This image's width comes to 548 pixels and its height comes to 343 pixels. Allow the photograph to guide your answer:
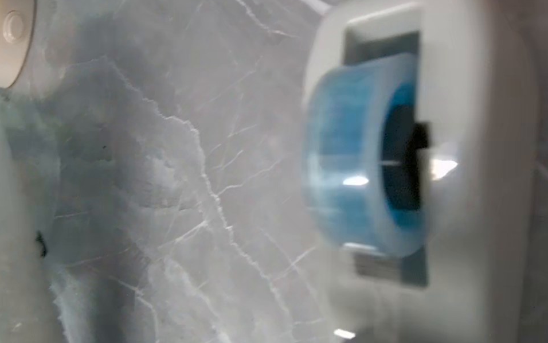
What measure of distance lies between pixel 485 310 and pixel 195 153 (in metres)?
0.176

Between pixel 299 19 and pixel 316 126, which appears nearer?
pixel 316 126

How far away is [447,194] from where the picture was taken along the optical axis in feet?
0.292

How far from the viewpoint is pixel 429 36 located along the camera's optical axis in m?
0.093

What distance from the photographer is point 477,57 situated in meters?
0.086

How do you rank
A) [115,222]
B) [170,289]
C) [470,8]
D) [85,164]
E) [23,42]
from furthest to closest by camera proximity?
1. [23,42]
2. [85,164]
3. [115,222]
4. [170,289]
5. [470,8]

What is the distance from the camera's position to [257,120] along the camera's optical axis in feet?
0.662

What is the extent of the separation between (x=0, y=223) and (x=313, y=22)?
7.45 inches

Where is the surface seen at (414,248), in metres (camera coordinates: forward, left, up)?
(0.096, -0.037, -0.018)

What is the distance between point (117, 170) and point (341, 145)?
0.245 meters

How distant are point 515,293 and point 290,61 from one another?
0.444 ft

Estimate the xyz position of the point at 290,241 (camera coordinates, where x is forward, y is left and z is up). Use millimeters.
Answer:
(175, -8, -30)

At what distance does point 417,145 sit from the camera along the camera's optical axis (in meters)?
0.091

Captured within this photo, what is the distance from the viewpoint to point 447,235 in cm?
9.1

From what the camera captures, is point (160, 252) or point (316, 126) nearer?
point (316, 126)

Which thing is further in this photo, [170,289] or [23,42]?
[23,42]

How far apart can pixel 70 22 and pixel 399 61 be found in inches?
15.37

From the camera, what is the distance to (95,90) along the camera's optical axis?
0.336 meters

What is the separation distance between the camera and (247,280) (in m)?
0.189

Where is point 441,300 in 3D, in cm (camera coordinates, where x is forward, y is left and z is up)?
(9.6, -4.4, -3.2)

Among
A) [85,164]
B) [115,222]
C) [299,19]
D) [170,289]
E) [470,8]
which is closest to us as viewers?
[470,8]

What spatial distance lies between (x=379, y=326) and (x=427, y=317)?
16 millimetres

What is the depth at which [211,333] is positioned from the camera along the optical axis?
0.657 feet
